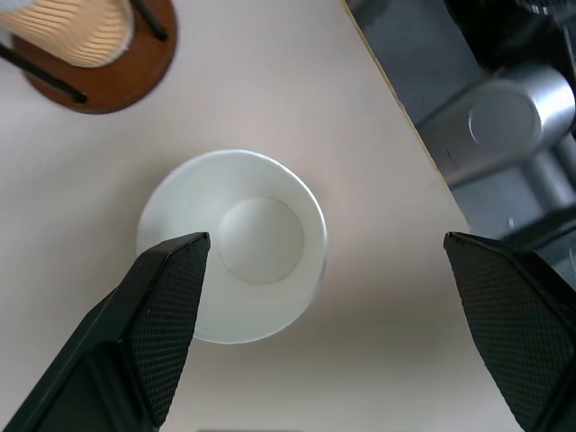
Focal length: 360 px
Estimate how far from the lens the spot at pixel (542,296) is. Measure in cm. Roughly 6.5 centimeters
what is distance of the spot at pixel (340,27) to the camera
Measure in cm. Roughly 22.5 centimeters
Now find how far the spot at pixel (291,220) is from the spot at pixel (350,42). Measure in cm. Roughly 12.0 centimeters
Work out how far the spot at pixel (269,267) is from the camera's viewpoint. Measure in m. Roughly 0.217 meters
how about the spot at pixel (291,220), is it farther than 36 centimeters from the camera No
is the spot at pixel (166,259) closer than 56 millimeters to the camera No
